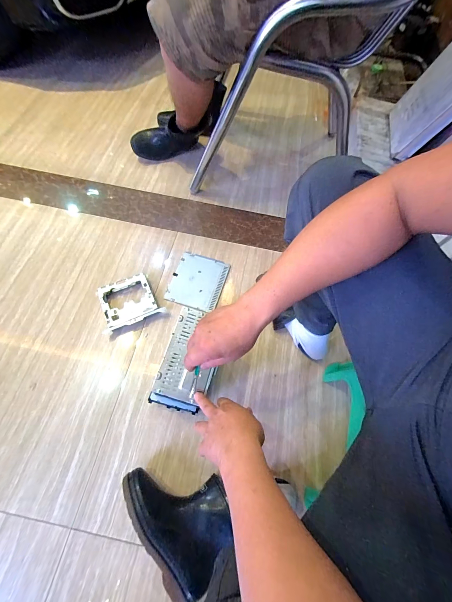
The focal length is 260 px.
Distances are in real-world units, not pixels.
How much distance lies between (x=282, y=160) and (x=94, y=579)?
1370mm

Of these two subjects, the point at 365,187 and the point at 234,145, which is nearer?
the point at 365,187

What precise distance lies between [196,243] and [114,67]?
1116 mm

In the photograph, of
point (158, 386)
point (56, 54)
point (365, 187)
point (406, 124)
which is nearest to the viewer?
point (365, 187)

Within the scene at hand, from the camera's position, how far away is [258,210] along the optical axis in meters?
0.964

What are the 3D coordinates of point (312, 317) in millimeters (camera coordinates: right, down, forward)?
(196, 37, 587)

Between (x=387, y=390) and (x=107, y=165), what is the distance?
44.87 inches

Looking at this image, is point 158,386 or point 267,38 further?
point 267,38

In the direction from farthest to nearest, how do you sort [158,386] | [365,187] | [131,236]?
[131,236]
[158,386]
[365,187]

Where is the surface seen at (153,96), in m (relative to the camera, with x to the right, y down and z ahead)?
(-0.333, -0.939, 1.193)

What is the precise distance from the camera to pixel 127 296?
77.1 centimetres

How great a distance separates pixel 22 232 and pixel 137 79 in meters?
1.058

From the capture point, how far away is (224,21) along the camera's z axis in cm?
54.1

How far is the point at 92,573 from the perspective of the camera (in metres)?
0.532

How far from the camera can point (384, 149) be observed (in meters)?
1.038

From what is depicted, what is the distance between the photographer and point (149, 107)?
3.821 ft

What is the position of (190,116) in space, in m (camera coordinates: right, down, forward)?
(-0.116, -0.603, 0.849)

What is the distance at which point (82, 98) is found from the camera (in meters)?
1.161

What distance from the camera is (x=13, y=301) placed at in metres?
0.757

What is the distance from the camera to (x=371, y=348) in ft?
1.272

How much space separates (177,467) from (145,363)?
0.861 feet

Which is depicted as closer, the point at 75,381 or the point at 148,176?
the point at 75,381

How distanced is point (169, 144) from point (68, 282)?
0.616 m
